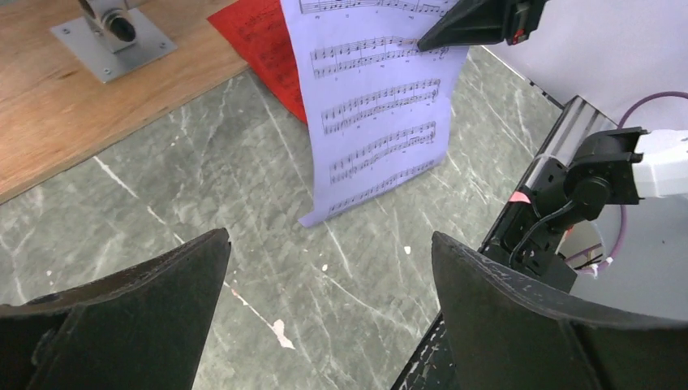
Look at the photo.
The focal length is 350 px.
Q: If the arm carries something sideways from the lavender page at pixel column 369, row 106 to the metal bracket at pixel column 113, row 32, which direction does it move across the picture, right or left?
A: Left.
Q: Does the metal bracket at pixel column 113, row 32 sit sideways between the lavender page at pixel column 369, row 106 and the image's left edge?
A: Yes.
